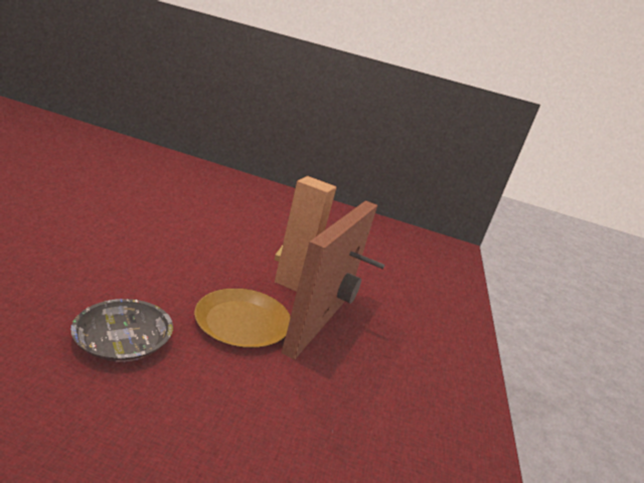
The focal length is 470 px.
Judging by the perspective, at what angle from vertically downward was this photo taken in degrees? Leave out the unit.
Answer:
65
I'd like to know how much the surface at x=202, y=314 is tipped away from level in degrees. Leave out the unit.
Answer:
33
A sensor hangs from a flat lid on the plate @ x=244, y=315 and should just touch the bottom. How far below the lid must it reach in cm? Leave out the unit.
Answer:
1
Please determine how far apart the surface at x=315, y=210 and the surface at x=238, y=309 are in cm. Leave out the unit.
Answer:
19
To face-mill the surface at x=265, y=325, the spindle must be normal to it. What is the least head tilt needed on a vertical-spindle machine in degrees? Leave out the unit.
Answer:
0
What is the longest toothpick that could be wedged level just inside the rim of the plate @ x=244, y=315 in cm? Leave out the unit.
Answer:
13
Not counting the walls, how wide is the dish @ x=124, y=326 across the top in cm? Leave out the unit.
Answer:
10
